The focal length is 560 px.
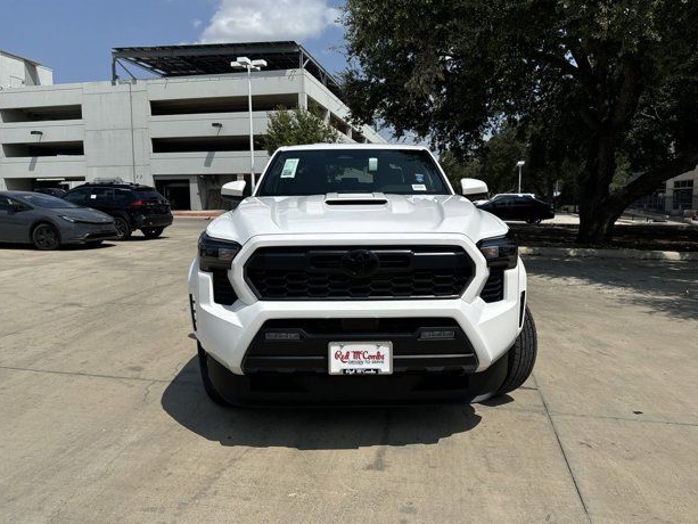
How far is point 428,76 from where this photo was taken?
11.8 m

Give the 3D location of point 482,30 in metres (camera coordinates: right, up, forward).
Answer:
(2.48, 4.30, 10.34)

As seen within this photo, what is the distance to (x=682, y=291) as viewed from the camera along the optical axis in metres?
8.70

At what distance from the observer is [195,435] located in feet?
11.4

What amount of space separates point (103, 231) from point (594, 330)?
1119cm

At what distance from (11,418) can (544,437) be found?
3453mm

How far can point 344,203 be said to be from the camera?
376 cm

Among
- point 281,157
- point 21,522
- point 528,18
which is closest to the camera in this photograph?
point 21,522

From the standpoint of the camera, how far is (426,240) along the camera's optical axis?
9.95 ft

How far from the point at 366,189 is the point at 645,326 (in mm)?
3889

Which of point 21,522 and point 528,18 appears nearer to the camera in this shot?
point 21,522

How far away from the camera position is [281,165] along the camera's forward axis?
4934mm

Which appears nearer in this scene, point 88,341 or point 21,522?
point 21,522

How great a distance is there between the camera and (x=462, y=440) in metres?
3.42

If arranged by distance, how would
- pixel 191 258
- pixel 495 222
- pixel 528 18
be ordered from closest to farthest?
pixel 495 222
pixel 528 18
pixel 191 258

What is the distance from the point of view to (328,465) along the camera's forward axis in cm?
312

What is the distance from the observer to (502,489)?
287 centimetres

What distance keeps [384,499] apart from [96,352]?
350 cm

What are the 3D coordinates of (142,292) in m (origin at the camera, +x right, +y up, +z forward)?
(-2.99, -0.44, 8.13)

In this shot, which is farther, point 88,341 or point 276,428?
point 88,341

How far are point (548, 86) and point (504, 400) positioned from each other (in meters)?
15.0

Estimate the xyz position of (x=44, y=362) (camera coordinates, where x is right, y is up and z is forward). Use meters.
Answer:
(-2.64, -0.88, 4.88)

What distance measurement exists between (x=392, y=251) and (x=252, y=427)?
152 cm
